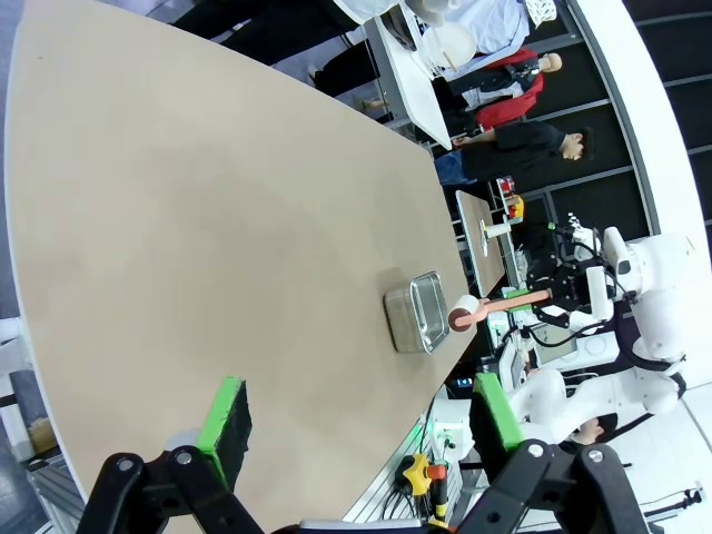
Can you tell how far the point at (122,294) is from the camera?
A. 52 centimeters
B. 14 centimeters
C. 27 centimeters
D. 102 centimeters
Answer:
C. 27 centimeters
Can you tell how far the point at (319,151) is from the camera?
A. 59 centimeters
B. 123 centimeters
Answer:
A. 59 centimeters
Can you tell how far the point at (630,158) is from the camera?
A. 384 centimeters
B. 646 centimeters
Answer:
A. 384 centimeters
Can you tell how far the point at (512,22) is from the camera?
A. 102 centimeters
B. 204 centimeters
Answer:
B. 204 centimeters
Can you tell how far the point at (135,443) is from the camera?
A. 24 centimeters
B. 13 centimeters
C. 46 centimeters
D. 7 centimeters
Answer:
A. 24 centimeters
